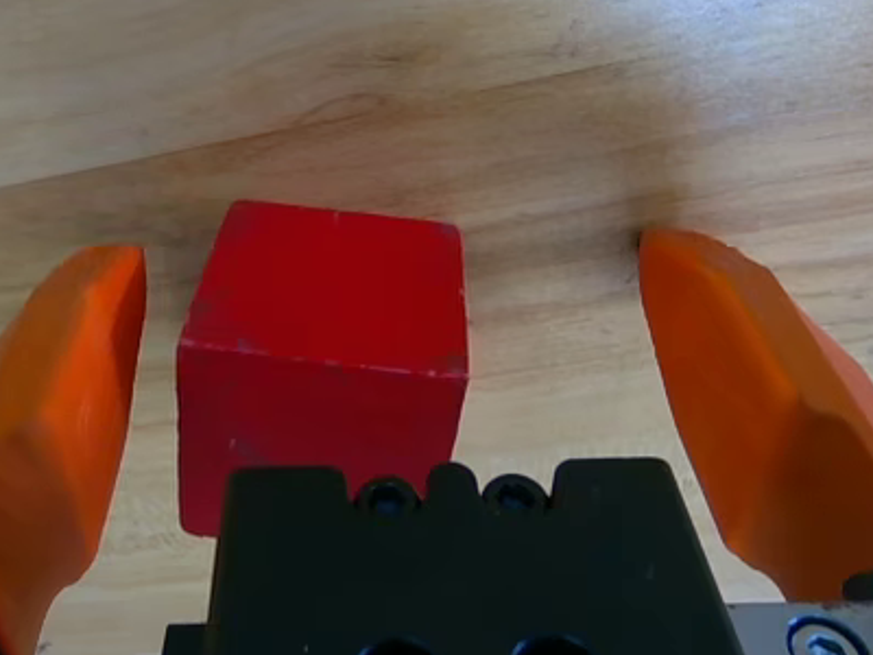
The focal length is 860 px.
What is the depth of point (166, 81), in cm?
14.0
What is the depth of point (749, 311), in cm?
10.9
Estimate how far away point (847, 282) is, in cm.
14.7
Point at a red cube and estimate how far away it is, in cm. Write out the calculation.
Position in the image: (326, 346)
Opposite edges: (177, 368), (468, 368)
Size in pixels = 468 - 177 = 291 px
Physical size ≈ 3.8 cm
Depth = focal length · physical size / size in pixels = 860 · 3.8 / 291 = 11.2 cm
